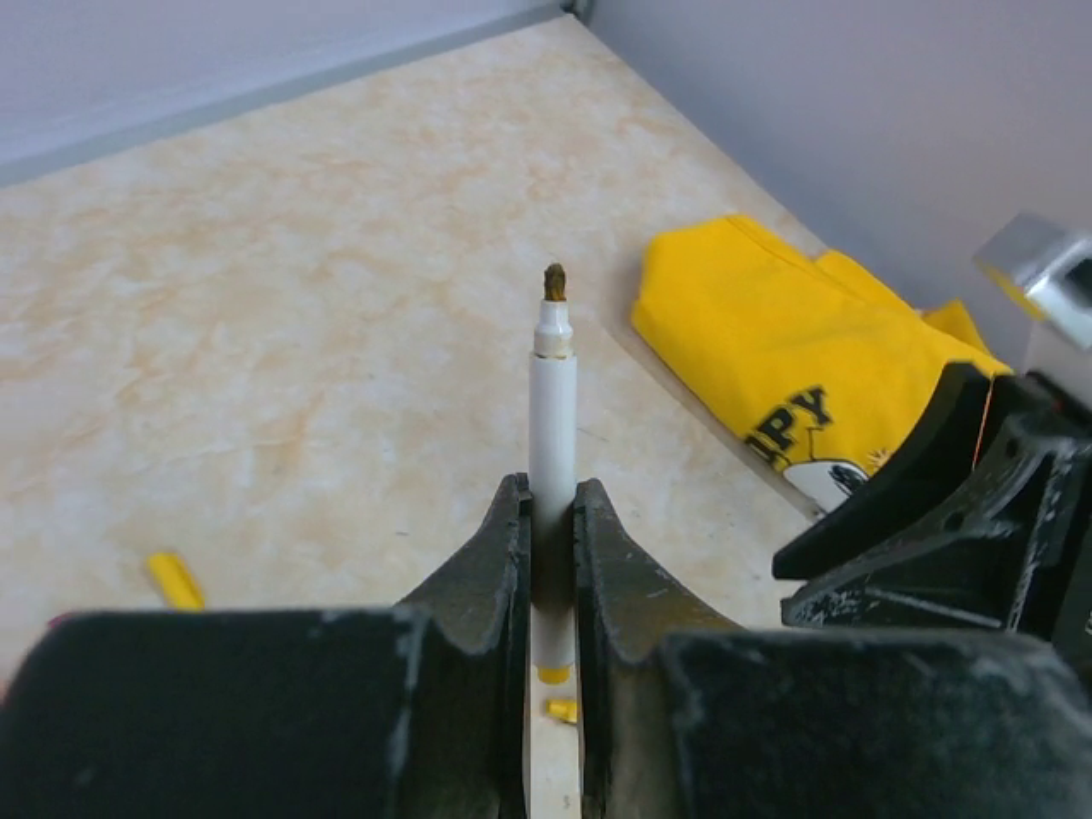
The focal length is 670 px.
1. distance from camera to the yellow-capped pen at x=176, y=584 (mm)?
Looking through the camera, the yellow-capped pen at x=176, y=584 is about 342 millimeters away.
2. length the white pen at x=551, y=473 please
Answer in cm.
The maximum extent of the white pen at x=551, y=473 is roughly 8.3 centimeters.
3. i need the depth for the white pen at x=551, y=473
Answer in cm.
The camera sees the white pen at x=551, y=473 at a depth of 12.5 centimeters.
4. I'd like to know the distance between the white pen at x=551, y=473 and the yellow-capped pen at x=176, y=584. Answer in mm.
From the white pen at x=551, y=473 to the yellow-capped pen at x=176, y=584 it is 302 millimeters.
